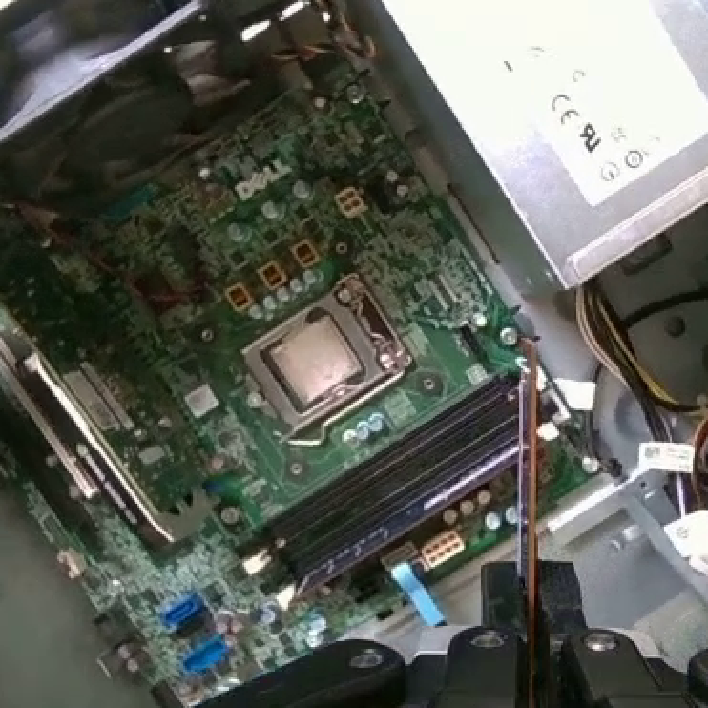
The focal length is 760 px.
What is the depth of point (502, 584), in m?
0.154
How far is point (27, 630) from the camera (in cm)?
32.0
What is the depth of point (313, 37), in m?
0.308
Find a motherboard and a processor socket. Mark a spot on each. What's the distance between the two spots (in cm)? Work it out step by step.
Motherboard: at (239, 380), depth ≈ 35.4 cm
Processor socket: at (319, 365), depth ≈ 35.0 cm
Gap in the image plane ≈ 3.9 cm
Depth gap = 35.4 - 35.0 = 0.4 cm
Straight-line distance = sqrt(gap in the image plane^2 + depth gap^2) = sqrt(3.9^2 + 0.4^2) = 3.9 cm
